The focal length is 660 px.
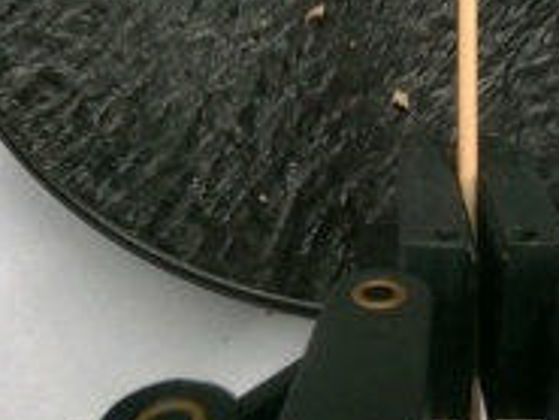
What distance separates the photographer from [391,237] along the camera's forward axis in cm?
8.9

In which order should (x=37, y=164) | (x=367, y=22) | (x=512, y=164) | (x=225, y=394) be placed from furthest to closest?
(x=367, y=22) → (x=37, y=164) → (x=512, y=164) → (x=225, y=394)

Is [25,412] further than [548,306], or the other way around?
[25,412]

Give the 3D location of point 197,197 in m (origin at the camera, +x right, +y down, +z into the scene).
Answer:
(-0.015, -0.003, 0.132)

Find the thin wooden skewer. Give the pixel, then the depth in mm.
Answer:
[469, 107], 92 mm

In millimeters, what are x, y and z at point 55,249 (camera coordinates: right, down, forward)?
(-46, 8, 150)

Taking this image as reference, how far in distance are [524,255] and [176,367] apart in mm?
88

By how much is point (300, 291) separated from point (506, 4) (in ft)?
0.30

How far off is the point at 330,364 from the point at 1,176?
115 mm

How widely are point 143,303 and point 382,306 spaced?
8.5 cm

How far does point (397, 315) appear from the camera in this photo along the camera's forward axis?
68mm

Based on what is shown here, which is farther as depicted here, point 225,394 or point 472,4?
point 472,4

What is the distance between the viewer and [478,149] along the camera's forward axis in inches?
3.76

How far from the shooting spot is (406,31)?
6.05 inches

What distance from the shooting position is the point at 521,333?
0.247 feet

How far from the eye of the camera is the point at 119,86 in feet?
0.47

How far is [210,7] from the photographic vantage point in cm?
15.4

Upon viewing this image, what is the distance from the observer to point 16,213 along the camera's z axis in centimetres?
15.3
